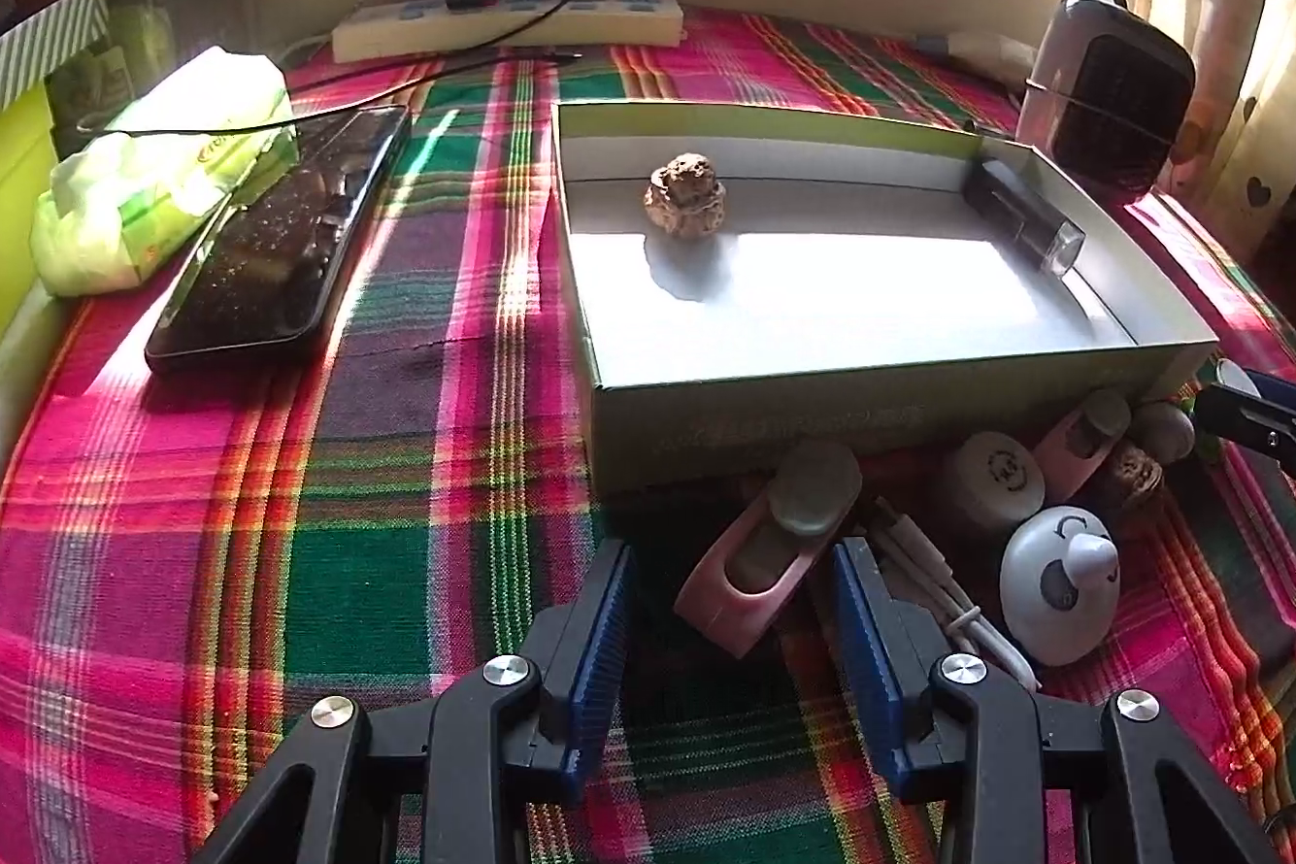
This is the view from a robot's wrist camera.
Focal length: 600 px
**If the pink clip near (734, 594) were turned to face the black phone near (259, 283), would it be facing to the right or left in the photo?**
Left.

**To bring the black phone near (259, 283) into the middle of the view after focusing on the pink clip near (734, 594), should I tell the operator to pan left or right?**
Left.

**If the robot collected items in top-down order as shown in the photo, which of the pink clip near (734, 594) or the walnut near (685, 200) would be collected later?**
The pink clip.

